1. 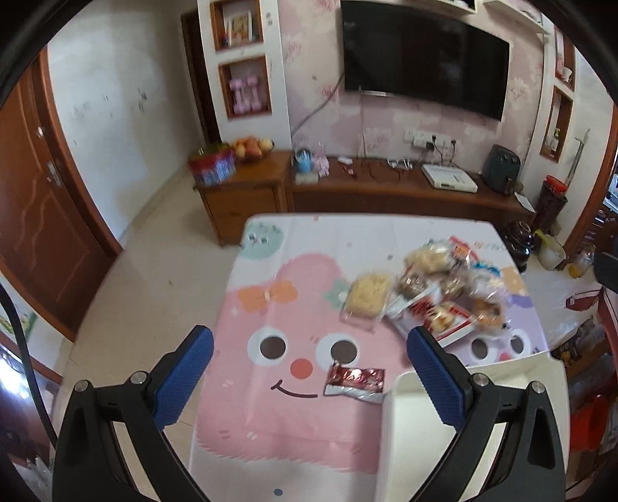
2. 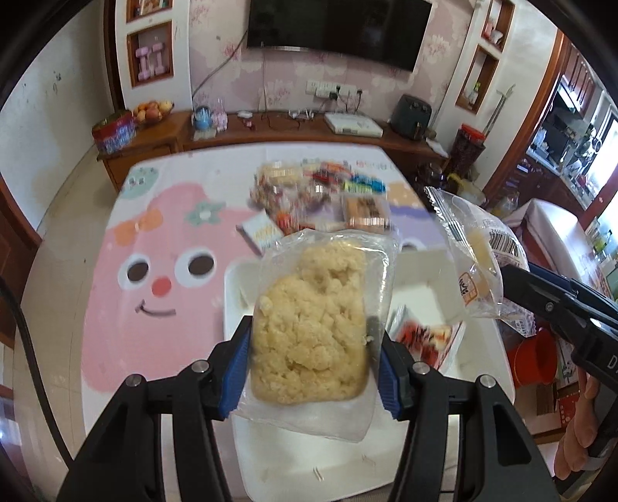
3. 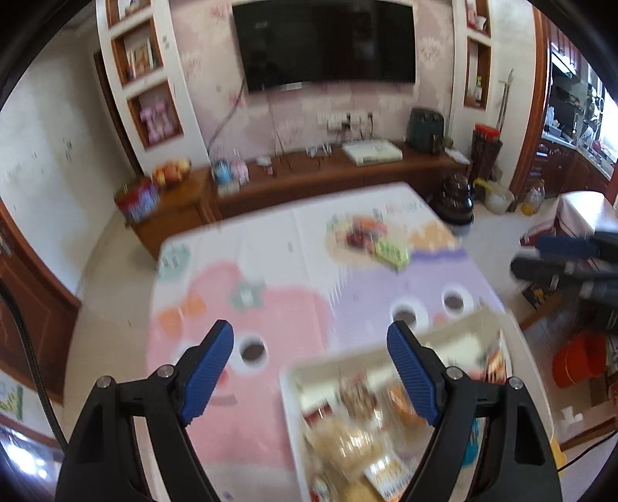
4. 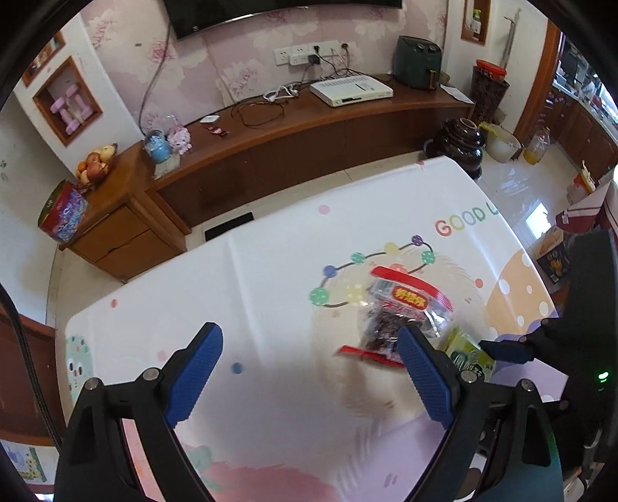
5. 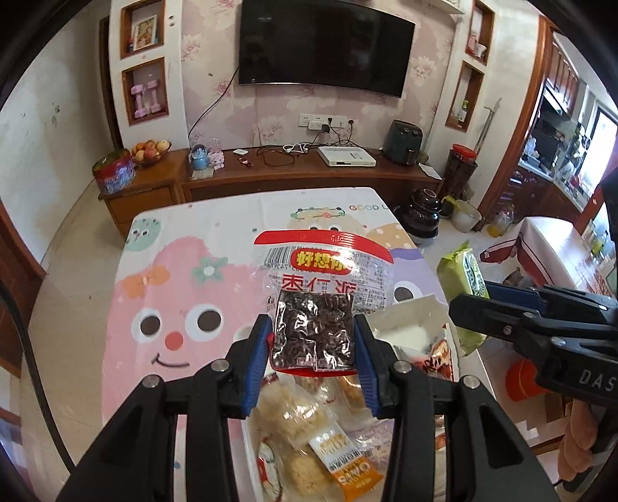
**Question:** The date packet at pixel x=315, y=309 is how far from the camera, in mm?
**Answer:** Its depth is about 114 mm.

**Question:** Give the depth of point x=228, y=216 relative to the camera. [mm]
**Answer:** The depth is 521 mm.

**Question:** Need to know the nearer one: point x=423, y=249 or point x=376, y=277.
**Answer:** Point x=376, y=277, by the look of it.

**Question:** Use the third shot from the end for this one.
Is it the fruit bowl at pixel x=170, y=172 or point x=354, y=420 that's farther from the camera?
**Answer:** Farther: the fruit bowl at pixel x=170, y=172

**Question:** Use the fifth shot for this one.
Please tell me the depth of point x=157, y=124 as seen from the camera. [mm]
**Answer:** It's 1043 mm away.

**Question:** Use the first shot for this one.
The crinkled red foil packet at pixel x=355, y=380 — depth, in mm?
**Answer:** Around 305 mm.

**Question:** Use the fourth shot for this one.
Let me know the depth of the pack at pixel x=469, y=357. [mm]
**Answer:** Maybe 153 mm.

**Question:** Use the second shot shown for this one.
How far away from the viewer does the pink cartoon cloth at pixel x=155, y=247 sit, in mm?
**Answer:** Depth: 332 mm.

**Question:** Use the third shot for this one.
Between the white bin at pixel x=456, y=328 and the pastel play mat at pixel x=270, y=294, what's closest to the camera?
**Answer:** The white bin, it seems.

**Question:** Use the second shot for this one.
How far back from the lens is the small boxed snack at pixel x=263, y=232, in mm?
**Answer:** It's roughly 350 mm from the lens.

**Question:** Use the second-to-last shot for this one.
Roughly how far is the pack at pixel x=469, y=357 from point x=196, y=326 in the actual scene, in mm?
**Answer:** Best guess: 253 mm.

